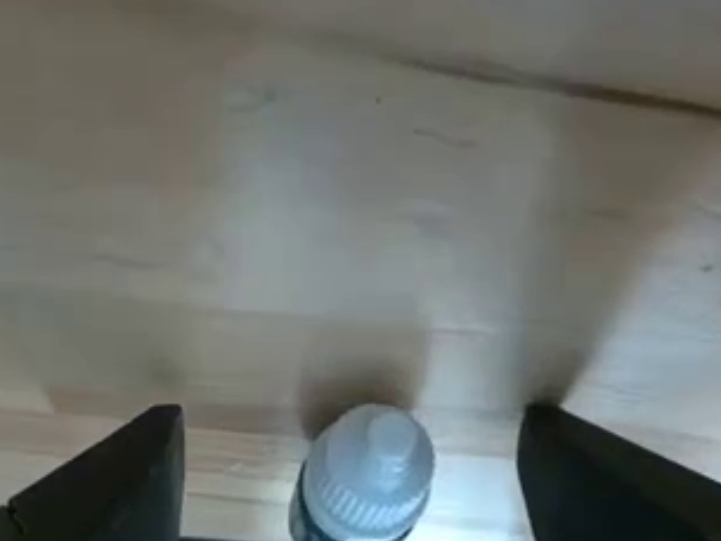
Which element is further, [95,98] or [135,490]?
[135,490]

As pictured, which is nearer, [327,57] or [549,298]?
[327,57]

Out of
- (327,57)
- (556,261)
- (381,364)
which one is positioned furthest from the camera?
(381,364)

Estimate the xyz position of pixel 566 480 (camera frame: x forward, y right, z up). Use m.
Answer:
(0.092, 0.024, -0.025)

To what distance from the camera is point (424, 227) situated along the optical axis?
0.07 m

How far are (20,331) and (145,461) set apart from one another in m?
0.02

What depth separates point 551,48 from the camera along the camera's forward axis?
0.167 ft

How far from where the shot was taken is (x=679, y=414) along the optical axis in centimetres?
10.8

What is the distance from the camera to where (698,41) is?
0.164 feet

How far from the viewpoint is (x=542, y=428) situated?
97 mm

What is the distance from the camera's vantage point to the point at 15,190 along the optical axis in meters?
0.07

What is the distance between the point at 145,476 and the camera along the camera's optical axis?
81 mm

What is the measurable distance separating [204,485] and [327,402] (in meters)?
0.06

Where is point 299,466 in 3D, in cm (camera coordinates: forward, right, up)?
(13.6, -1.1, -3.5)

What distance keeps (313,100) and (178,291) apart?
33mm

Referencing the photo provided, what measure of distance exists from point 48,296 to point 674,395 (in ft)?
0.26

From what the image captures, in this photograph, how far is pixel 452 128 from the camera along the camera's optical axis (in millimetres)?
58
